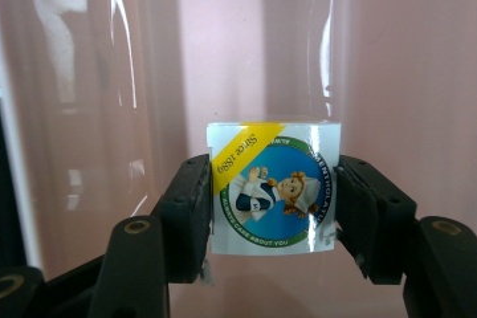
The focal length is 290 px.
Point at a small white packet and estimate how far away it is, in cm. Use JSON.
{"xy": [273, 158], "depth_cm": 9.4}
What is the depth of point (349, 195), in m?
0.09
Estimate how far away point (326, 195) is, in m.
0.10
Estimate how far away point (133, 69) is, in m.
0.20
